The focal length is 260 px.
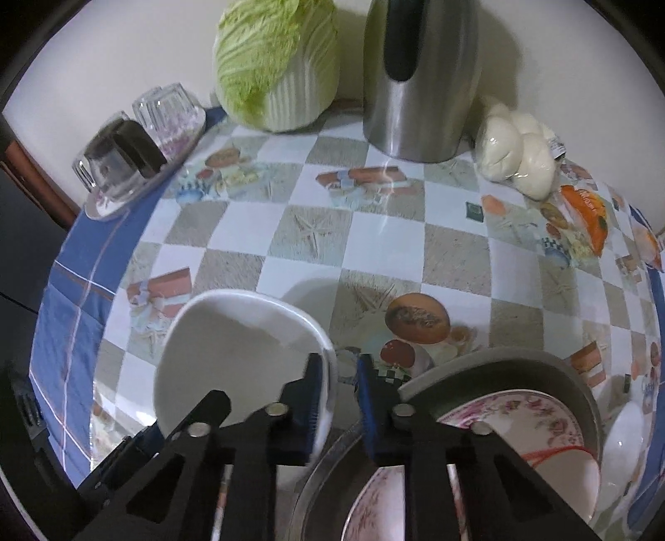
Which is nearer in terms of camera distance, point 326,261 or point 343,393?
point 343,393

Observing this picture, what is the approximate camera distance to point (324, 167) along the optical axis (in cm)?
25.6

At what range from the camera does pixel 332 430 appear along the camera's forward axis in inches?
6.50

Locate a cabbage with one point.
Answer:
(279, 63)

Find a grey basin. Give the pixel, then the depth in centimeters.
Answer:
(520, 366), 11.7 centimeters

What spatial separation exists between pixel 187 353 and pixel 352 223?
172mm

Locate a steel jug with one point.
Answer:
(420,79)

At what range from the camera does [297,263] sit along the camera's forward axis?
8.36 inches

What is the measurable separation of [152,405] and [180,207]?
0.218 m

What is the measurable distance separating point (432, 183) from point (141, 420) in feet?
1.251

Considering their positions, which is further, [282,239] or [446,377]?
[282,239]

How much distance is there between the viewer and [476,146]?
0.797ft

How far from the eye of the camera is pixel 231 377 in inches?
6.43

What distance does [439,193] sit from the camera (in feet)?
0.774

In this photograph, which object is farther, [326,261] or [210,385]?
[326,261]

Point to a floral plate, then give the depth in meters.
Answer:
[540,416], 0.115 meters

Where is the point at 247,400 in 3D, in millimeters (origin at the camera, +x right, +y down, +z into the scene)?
(-64, 76, 161)

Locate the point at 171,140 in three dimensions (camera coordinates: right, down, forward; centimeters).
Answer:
(-27.3, -25.2, 30.0)

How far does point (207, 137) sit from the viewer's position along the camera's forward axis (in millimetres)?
298

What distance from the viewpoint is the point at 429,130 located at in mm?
220

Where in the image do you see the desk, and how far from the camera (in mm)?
(374,233), 220 mm

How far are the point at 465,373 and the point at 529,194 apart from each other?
25.1 cm
